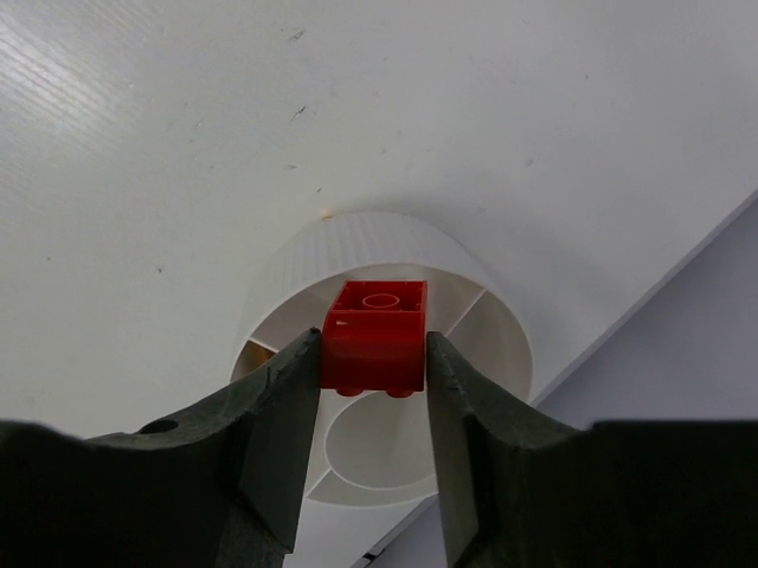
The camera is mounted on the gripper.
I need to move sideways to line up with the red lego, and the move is 1 millimeter to the right.
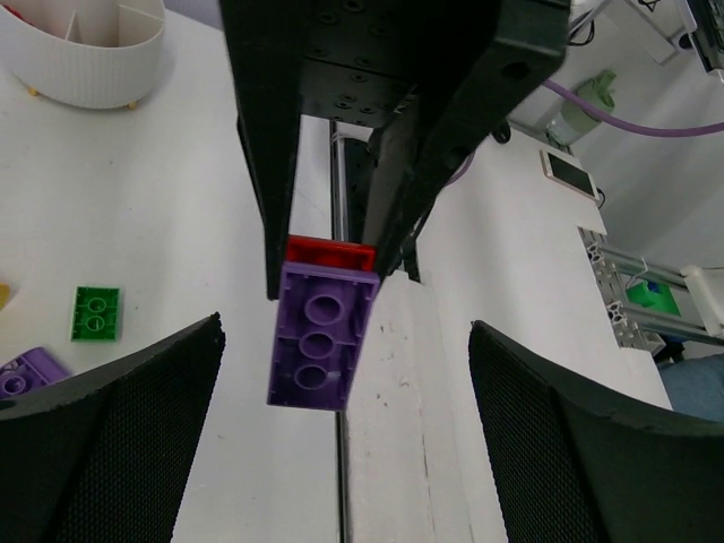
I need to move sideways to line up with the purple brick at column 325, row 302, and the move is 6 millimeters to the left.
